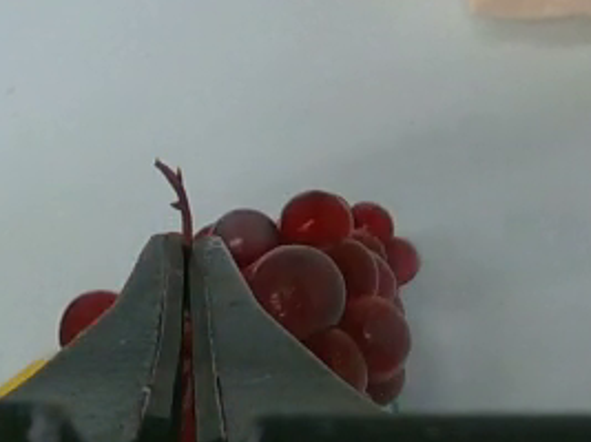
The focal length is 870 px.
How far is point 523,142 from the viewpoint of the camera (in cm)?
43.3

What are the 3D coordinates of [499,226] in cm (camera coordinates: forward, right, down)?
(42.2, 9.3, 0.1)

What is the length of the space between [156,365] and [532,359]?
0.34m

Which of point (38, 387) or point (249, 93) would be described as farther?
point (249, 93)

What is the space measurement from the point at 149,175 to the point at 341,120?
102 millimetres

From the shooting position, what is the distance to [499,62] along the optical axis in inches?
17.51

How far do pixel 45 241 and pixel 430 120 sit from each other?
0.20 meters

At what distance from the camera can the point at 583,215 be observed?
0.42 metres

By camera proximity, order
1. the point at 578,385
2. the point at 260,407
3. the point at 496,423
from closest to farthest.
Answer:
the point at 496,423 < the point at 260,407 < the point at 578,385

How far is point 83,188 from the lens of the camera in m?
0.44

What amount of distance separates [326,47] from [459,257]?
12.8 centimetres

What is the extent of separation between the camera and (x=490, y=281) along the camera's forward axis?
41.5cm

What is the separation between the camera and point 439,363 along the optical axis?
16.00 inches

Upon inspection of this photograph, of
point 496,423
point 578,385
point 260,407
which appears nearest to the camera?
point 496,423

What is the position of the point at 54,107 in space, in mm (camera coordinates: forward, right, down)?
(455, -131, -62)

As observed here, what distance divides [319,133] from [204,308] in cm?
33.8

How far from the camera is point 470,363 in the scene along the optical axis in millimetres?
406

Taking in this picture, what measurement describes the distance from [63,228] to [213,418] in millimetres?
376

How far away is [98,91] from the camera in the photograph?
1.495 ft

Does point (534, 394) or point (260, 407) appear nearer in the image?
point (260, 407)

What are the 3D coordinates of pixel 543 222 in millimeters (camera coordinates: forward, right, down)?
(421, 113, -1)

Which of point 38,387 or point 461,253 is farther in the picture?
point 461,253

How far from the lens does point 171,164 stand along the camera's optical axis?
0.44m
